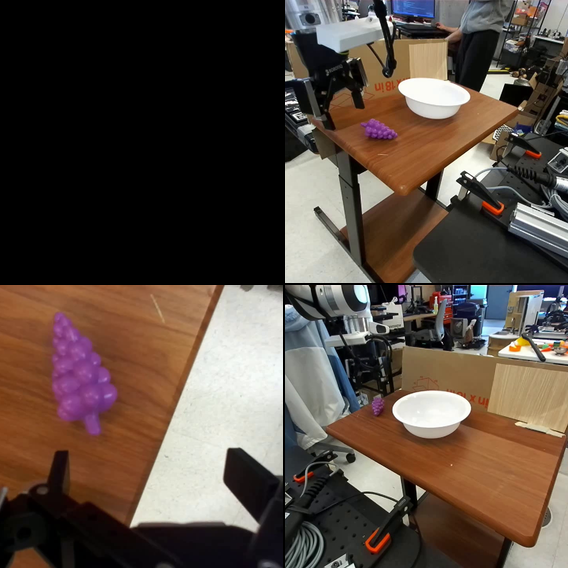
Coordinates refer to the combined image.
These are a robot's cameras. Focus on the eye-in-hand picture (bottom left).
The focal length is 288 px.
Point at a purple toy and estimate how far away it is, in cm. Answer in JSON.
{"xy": [81, 371], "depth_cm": 17.9}
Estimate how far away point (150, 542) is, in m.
0.08
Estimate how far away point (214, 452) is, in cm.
101.1
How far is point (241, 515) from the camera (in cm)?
104.0
